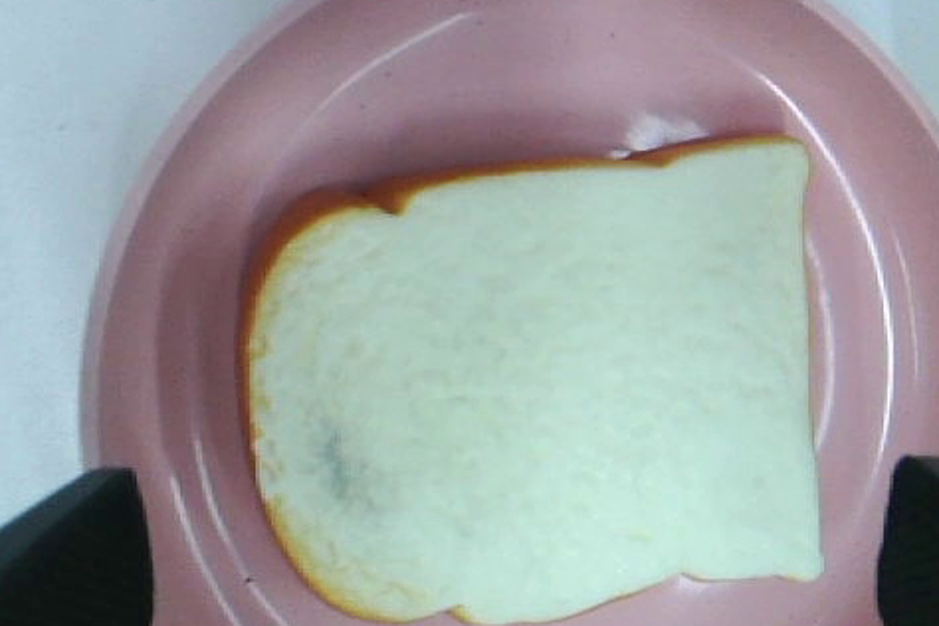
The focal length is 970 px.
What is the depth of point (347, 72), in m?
0.211
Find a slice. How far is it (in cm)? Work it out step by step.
Location: (529, 373)
Endpoints: (248, 423), (807, 360)
Apparent size = √((807 - 248)² + (423 - 360)²) = 563 px
Actual size ≈ 12.8 cm
Depth = focal length · actual size / apparent size = 970 · 12.8 / 563 = 22.1 cm
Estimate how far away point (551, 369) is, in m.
0.214
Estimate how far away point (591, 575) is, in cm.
22.1
